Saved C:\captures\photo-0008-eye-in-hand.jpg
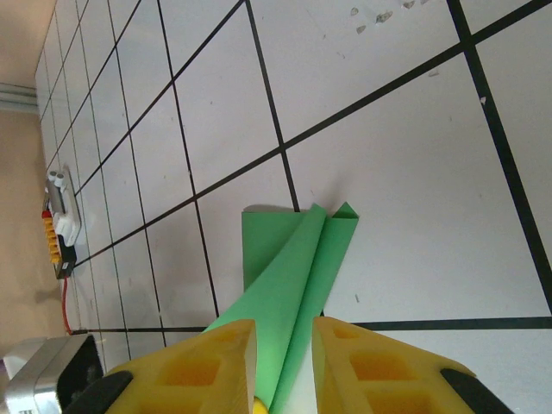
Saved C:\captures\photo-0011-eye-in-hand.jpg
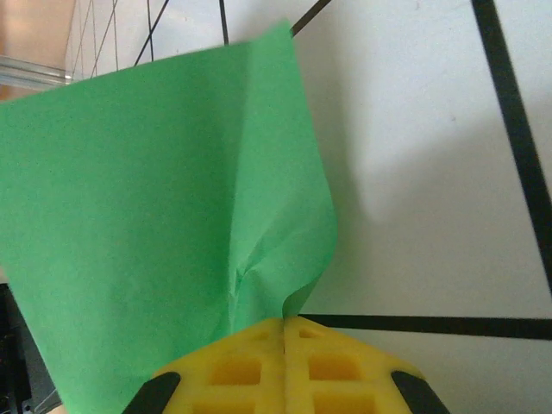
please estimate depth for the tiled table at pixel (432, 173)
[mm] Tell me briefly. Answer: 81 millimeters, roughly.
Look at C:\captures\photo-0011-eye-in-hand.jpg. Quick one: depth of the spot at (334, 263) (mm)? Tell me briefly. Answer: Roughly 106 millimeters from the viewpoint.
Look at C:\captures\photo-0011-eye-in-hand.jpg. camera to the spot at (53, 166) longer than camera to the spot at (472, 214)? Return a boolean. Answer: true
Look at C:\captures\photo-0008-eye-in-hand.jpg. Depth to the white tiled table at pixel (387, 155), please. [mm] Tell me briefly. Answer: Approximately 148 millimeters.
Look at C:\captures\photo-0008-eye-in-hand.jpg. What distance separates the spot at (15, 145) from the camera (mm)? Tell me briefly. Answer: I'd estimate 686 millimeters.
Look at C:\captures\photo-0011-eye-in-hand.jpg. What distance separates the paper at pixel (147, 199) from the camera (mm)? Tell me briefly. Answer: 119 millimeters from the camera.
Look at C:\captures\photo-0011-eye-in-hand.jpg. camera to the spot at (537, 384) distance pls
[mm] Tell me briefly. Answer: Roughly 64 millimeters from the viewpoint.
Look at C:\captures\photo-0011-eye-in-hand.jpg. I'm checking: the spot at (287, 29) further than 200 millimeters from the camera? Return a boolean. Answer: false
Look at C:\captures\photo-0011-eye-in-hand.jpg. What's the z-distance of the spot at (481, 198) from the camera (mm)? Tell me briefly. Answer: Roughly 72 millimeters.
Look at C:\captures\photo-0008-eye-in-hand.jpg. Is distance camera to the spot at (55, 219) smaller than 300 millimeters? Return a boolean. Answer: false
